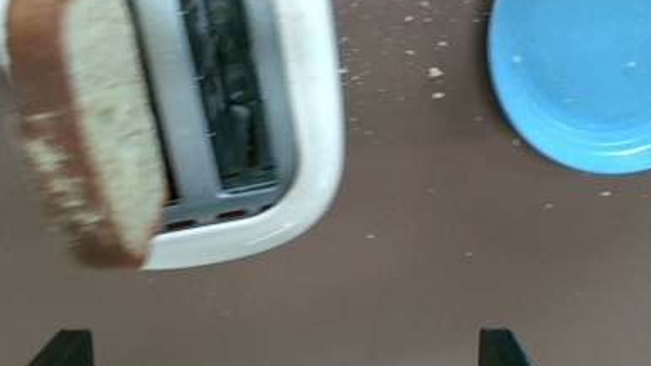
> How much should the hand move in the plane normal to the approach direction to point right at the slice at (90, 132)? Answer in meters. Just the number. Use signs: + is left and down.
(0.060, -0.049)
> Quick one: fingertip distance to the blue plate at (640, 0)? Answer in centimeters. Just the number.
36.5
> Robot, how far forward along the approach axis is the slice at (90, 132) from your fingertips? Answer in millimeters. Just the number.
30
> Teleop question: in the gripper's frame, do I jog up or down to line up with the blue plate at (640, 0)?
up
